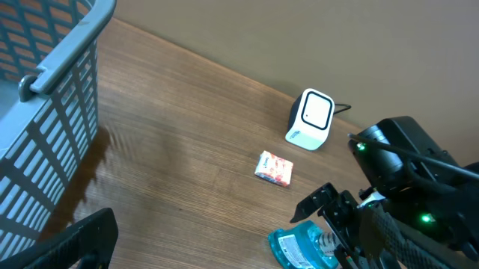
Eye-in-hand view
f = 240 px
**Which horizontal direction does the blue mouthwash bottle at pixel (295,243) take toward the blue basket at pixel (50,28) in this image, right or left?**
left

**In the image, should the blue basket at pixel (50,28) move up or down to reach the blue mouthwash bottle at pixel (295,243)?**
down

**If the gripper moves 40 cm straight forward, do its fingertips undershoot the position level with the blue mouthwash bottle at pixel (295,243)? (Y/N)**
N

